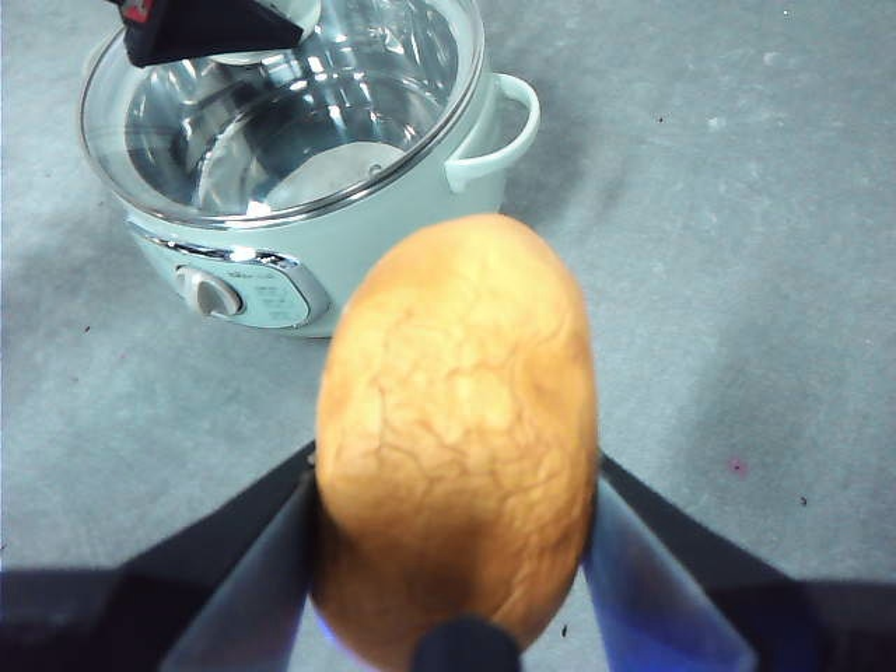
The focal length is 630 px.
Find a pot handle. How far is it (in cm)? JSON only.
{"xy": [462, 171], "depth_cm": 34.0}
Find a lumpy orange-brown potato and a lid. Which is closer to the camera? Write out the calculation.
Lumpy orange-brown potato: at (458, 399), depth ≈ 9.3 cm
Lid: at (210, 143), depth ≈ 45.0 cm
Depths: 9.3 < 45.0
Closer to the camera: lumpy orange-brown potato
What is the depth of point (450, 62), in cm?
38.3
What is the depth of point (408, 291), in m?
0.10
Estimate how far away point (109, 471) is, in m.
0.41
